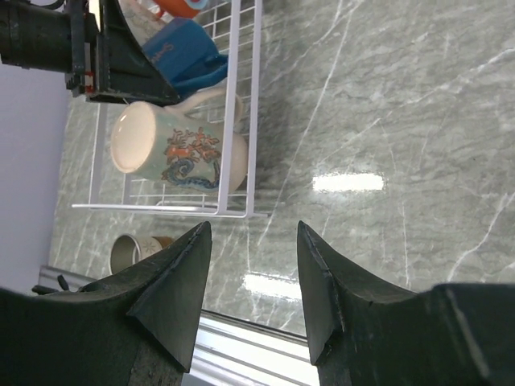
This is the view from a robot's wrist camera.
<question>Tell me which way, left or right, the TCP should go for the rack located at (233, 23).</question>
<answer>left</answer>
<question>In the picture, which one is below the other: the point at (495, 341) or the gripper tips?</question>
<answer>The point at (495, 341).</answer>
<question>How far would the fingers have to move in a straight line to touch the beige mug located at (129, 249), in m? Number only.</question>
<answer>0.415</answer>
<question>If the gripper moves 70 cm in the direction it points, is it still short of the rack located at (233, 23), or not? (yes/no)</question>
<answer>No.</answer>
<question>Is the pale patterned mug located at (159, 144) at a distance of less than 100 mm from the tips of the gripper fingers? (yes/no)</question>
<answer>No.</answer>
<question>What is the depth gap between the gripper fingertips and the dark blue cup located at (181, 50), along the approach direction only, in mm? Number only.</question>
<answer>276</answer>
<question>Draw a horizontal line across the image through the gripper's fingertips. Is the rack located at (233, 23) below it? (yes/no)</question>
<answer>No.</answer>
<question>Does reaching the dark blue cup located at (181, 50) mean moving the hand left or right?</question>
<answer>left</answer>
